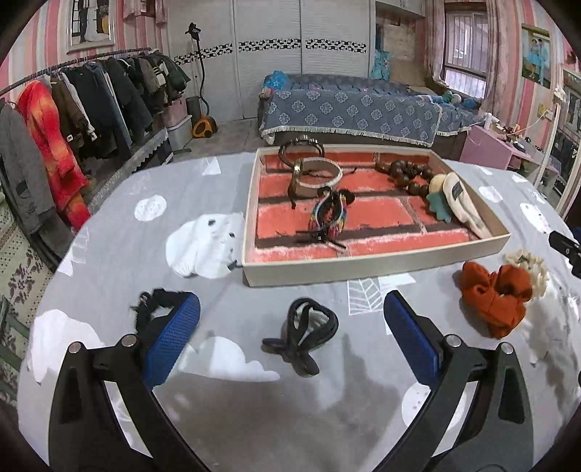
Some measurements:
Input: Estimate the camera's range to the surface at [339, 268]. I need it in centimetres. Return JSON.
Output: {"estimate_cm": 18.8}
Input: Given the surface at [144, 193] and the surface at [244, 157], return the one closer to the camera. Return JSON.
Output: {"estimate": "surface at [144, 193]"}
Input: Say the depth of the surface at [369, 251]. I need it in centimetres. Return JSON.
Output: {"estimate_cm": 22.7}
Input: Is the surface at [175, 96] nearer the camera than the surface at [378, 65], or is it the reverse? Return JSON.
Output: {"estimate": "surface at [175, 96]"}
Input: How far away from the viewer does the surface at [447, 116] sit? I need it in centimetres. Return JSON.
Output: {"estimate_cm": 127.1}
